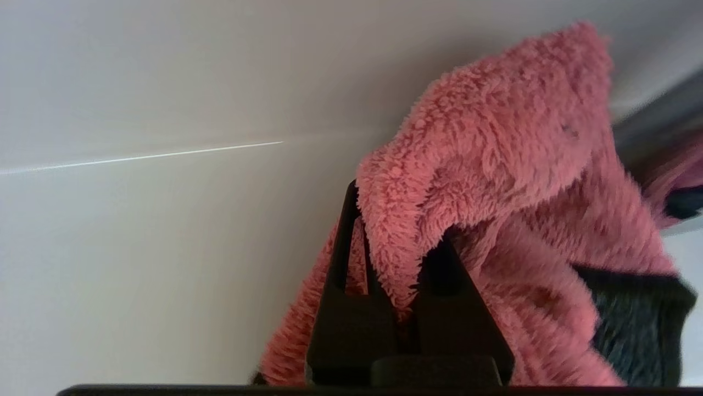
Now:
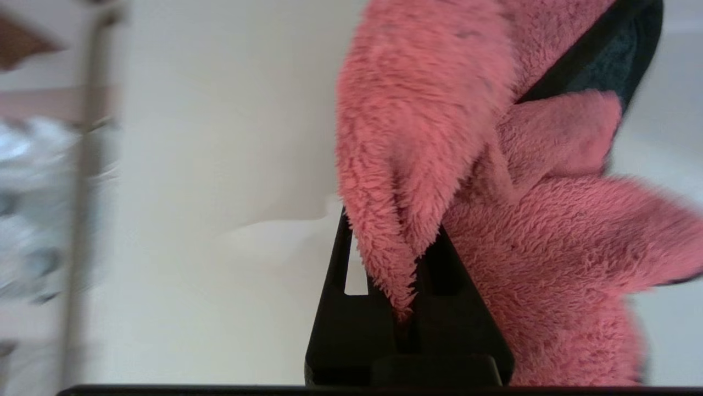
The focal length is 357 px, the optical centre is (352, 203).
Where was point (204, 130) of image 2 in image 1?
out of view
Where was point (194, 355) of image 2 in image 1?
out of view
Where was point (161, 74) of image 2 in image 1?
out of view
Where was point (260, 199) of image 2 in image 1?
out of view
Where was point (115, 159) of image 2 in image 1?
out of view
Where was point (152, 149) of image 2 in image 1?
out of view
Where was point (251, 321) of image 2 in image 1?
out of view
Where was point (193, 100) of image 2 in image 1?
out of view
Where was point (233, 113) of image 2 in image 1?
out of view
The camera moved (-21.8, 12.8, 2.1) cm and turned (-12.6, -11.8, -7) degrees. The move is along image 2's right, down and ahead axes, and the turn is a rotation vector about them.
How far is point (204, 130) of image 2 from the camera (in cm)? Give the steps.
In image 1: out of view, so can't triangulate
Depth by eye ≈ 23.4 cm
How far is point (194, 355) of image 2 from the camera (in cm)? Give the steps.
In image 1: out of view, so can't triangulate
Depth by eye ≈ 21.4 cm
